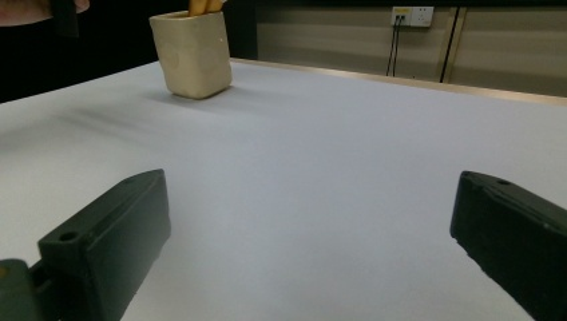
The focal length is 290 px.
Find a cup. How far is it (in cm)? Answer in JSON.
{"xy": [190, 36], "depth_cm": 37.0}
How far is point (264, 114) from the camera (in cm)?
36.0
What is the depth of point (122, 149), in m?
0.306
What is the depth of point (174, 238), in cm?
19.5
